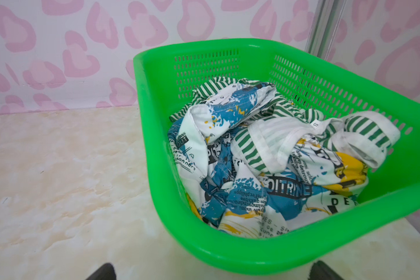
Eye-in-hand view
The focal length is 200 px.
Quick sanity check: is the green basket at column 235, row 259 closer than 3 centimeters to the end effector tips?
yes
